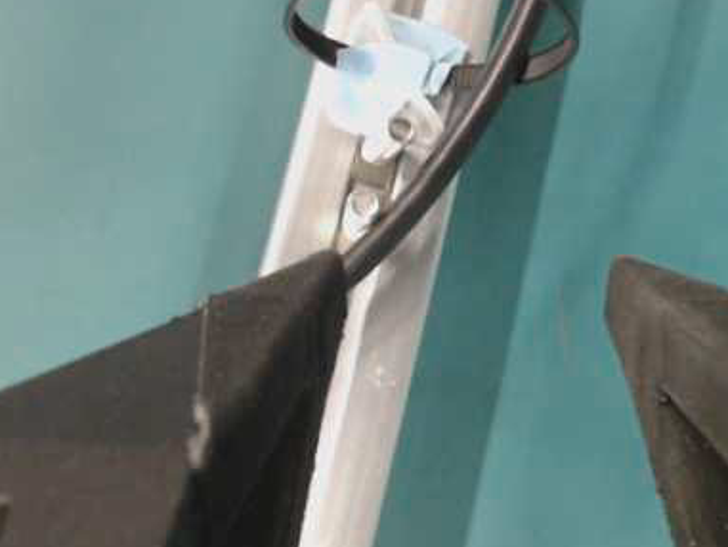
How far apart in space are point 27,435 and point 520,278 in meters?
0.168

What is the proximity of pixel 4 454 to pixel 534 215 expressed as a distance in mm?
176

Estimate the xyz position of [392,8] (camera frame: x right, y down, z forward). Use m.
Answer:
(0.005, -0.048, 0.224)

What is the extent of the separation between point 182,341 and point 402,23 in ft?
0.400

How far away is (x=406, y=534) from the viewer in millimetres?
231

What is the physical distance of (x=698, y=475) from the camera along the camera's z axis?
0.122 meters

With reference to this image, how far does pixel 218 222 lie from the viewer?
23.8 centimetres

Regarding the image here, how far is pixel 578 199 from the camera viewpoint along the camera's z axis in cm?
24.7

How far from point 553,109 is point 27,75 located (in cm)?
10.3

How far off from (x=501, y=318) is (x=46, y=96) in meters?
0.097

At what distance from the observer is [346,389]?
213 millimetres

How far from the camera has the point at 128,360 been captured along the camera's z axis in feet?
0.326

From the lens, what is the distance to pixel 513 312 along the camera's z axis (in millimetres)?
241

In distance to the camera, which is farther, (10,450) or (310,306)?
(310,306)

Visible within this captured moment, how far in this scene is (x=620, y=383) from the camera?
241mm

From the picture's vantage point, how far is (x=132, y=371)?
0.317 feet

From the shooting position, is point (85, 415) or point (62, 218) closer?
point (85, 415)

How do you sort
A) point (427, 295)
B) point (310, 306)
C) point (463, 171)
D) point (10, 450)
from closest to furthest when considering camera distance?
1. point (10, 450)
2. point (310, 306)
3. point (427, 295)
4. point (463, 171)

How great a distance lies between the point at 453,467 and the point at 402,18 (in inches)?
3.30

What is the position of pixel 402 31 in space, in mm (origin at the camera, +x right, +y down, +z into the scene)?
(7, -42, 213)

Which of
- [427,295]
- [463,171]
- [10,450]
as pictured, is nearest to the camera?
[10,450]

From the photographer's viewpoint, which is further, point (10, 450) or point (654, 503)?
point (654, 503)

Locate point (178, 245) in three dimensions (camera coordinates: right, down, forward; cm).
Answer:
(-3.5, -0.5, 23.6)
